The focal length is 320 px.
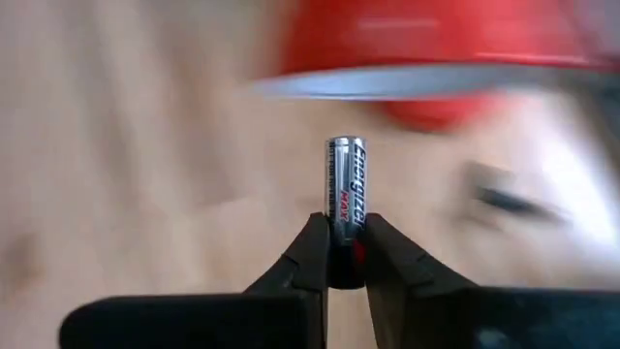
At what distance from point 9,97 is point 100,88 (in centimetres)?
6.2

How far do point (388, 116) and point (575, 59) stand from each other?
20.4cm

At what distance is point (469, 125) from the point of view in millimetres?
278

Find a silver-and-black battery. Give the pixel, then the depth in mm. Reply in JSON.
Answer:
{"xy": [345, 189], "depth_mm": 97}

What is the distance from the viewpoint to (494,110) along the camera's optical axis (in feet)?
0.935

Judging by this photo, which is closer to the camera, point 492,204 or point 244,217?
point 244,217

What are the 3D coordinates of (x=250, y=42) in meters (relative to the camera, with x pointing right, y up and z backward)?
(-0.055, 0.114, -0.268)

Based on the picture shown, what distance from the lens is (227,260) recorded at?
0.230m

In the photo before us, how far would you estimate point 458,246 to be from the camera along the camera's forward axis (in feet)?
0.833

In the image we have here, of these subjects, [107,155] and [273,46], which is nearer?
[107,155]

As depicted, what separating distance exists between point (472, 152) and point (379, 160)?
8.5cm

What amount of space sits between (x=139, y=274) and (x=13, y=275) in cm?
7.9

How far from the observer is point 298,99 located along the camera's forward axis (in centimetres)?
26.2

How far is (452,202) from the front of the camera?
0.858 feet

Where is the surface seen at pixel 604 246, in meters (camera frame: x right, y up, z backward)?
(0.253, -0.062, -0.271)

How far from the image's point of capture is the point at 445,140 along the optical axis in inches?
10.72

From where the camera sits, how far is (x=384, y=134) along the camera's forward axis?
266 mm

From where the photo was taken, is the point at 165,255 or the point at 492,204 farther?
the point at 492,204
